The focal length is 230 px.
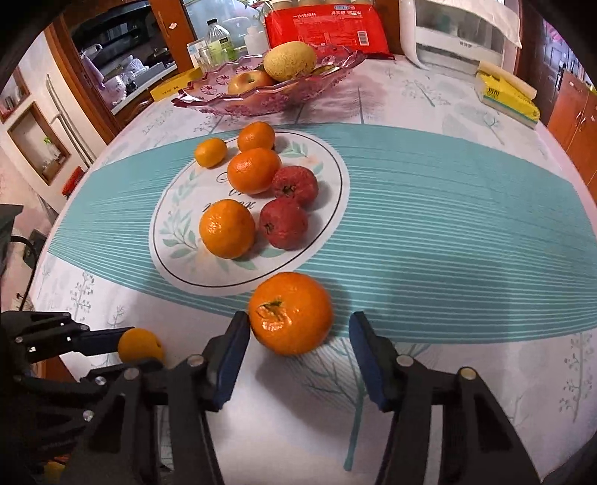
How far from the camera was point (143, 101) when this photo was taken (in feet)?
3.370

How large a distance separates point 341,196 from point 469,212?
0.370ft

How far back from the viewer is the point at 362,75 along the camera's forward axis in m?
0.319

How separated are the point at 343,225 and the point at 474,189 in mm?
139

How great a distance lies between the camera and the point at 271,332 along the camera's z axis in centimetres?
10.3

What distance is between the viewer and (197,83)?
0.269m

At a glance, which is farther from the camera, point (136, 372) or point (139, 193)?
point (139, 193)

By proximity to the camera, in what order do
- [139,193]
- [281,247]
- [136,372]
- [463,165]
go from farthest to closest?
[139,193], [463,165], [281,247], [136,372]

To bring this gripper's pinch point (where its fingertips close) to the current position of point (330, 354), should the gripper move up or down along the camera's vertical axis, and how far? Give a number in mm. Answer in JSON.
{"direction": "down", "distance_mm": 21}

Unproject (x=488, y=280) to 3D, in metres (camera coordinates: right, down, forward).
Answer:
(0.137, 0.017, 0.123)

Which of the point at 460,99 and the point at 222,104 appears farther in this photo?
the point at 460,99

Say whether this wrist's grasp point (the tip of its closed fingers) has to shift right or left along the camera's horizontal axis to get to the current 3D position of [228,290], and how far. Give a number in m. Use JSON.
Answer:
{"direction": "left", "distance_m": 0.051}

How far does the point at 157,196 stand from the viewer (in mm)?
227

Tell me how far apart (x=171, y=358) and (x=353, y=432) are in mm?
132

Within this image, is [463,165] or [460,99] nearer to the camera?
[463,165]

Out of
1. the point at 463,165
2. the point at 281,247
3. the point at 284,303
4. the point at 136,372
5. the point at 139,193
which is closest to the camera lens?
the point at 136,372

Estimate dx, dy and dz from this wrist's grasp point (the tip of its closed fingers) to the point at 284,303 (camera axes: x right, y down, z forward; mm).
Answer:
(-8, -14, -23)

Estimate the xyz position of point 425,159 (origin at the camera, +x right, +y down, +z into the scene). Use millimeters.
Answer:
(126, -97, 186)

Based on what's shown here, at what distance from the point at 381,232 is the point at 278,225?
7.4 cm

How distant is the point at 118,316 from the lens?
159 millimetres

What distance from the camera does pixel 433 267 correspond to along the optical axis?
0.137 meters

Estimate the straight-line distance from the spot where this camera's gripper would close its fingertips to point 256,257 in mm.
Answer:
58

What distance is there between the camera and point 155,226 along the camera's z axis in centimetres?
20.2

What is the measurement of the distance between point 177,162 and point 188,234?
14.1 cm

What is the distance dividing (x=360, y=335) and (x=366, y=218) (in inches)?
3.74

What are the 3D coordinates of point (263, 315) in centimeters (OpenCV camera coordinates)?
(-1.7, 2.8, 10.6)

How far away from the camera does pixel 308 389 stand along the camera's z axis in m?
0.116
